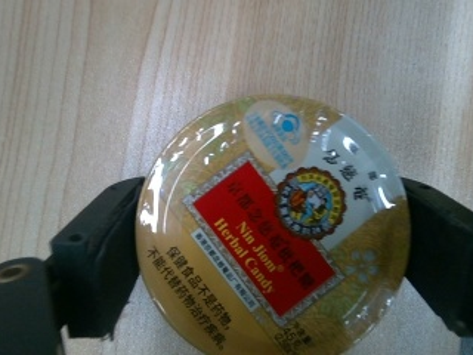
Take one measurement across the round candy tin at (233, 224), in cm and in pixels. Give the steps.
True size ~ 6.3 cm
Edge pixels: (138, 224), (408, 224)
Size in pixels = 408 - 138 = 270 px
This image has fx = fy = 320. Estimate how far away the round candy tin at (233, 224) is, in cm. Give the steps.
Depth = focal length * true size / size in pixels = 320 * 6.3 / 270 = 7.5 cm
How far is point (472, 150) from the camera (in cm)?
10.6
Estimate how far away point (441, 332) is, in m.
0.105
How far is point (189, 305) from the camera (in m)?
0.073
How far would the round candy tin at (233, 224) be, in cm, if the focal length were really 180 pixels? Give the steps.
Depth = focal length * true size / size in pixels = 180 * 6.3 / 270 = 4.2 cm
